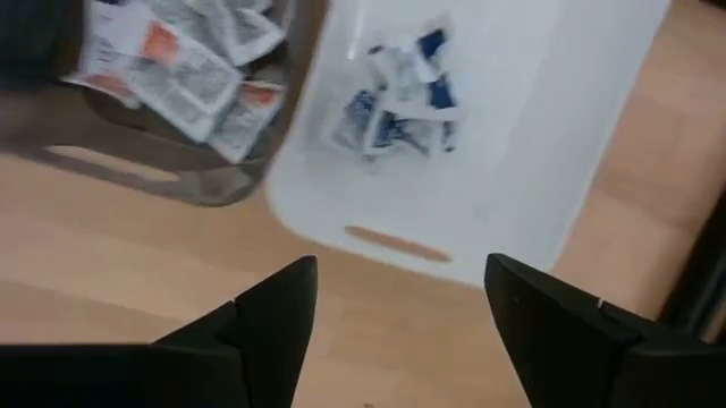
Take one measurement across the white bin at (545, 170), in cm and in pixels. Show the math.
Real span ≈ 19.8 cm
Opposite edges: (315, 55), (599, 160)
Span in the image = √((599 - 315)² + (160 - 55)²) = 303 px
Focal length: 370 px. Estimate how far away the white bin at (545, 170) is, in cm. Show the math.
Distance = focal length × real span / span in the image = 370 × 19.8 / 303 = 24.2 cm
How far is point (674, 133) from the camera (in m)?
0.244
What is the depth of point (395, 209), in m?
0.244
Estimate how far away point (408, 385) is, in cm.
27.7
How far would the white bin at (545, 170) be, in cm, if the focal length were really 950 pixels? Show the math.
Distance = focal length × real span / span in the image = 950 × 19.8 / 303 = 62.1 cm
